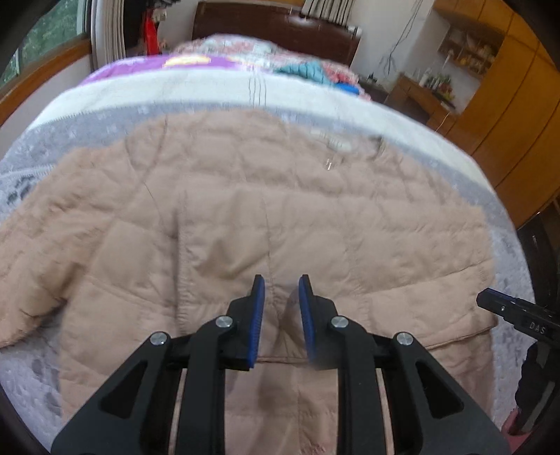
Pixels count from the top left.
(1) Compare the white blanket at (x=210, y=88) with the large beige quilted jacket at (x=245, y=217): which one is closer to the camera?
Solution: The large beige quilted jacket
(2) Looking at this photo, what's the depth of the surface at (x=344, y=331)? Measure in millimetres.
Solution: 71 mm
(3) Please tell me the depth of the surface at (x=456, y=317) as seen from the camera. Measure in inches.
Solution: 6 in
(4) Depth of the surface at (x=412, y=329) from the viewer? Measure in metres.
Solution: 0.13 m
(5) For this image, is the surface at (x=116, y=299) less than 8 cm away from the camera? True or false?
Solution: False
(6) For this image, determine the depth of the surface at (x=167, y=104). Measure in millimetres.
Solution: 250 mm
